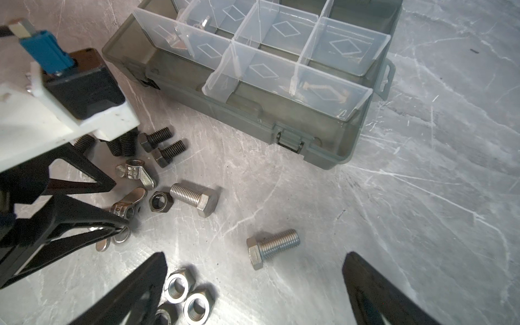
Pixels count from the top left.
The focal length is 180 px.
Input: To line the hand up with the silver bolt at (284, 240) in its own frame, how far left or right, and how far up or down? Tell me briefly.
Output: Shift 0.031 meters right and 0.057 meters down.
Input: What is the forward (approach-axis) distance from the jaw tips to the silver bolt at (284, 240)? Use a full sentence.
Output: Measured along the approach axis, the fingertips are short of the silver bolt at (284, 240) by 0.060 meters.
